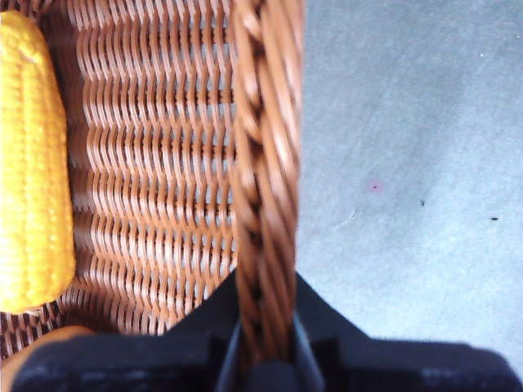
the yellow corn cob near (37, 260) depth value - 0.19 m
